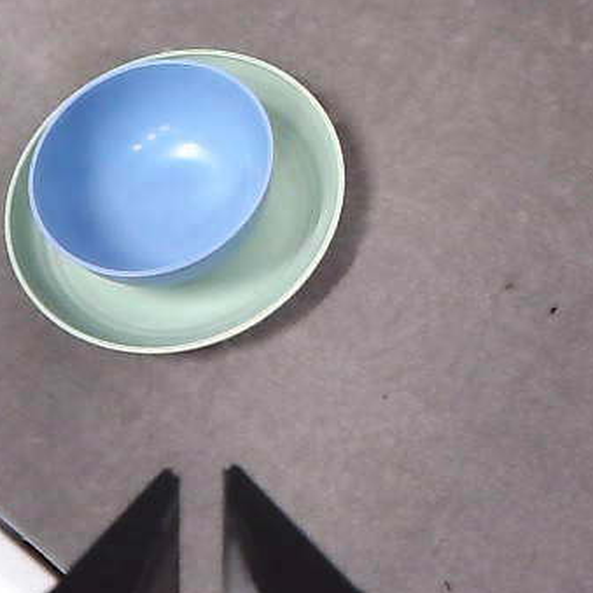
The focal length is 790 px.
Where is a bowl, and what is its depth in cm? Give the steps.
Position in the image: (151, 167)
Opposite edges: (105, 274), (198, 63)
Size in the image = √((198 - 105)² + (274 - 63)²) = 231 px
Physical size ≈ 12.8 cm
Distance from the camera = focal length × physical size / size in the image = 790 × 12.8 / 231 = 43.8 cm
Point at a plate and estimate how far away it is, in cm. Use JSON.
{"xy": [289, 230], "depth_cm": 44.6}
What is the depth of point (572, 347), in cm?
39.4
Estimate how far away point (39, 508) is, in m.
0.419
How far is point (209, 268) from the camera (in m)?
0.414
